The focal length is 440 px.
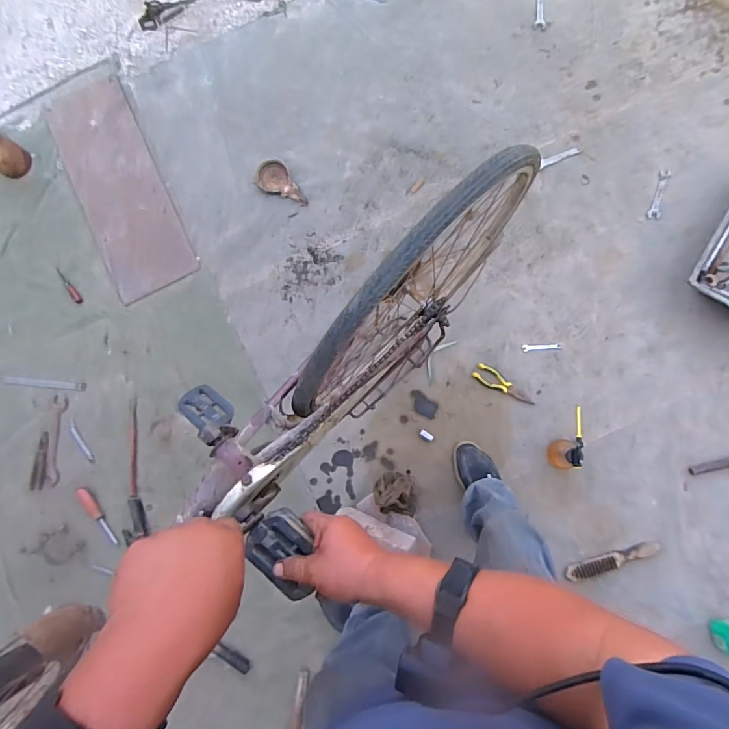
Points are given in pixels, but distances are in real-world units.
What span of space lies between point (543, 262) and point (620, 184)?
344 millimetres

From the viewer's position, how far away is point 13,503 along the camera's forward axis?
136.7 centimetres

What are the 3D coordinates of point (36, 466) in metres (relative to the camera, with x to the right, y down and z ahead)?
(-0.967, 0.302, 1.360)

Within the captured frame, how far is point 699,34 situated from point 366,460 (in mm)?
1625

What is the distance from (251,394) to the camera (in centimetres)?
131.6

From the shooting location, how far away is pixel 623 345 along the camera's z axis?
119.7 cm

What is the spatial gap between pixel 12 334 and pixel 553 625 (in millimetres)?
1565

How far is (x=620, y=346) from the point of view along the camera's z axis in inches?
47.15

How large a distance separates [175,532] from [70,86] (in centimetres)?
156.9

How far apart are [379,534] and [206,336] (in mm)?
739

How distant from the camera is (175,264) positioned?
4.393ft

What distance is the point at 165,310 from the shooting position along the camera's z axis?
4.368 feet

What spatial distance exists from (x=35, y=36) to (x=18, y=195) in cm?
49.7

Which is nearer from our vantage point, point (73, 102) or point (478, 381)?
point (478, 381)

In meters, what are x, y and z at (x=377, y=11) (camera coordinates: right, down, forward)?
(0.046, -1.092, 1.348)

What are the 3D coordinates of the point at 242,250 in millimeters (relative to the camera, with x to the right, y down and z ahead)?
(-361, -342, 1331)

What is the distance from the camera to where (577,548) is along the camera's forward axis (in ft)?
3.658

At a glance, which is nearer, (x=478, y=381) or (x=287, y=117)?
(x=478, y=381)

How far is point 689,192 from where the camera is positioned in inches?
48.82

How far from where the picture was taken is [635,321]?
3.938 ft
